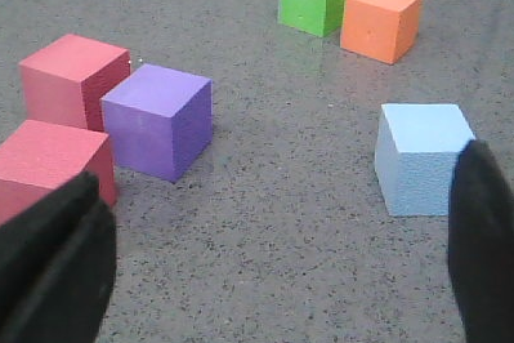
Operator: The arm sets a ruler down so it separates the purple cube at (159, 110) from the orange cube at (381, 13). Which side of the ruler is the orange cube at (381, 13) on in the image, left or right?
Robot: right
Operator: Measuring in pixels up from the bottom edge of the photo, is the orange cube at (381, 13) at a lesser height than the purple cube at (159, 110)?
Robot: no
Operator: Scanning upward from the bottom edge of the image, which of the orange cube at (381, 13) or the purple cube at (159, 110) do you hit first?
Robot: the purple cube
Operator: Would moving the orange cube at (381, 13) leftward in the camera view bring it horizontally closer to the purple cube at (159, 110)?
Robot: yes
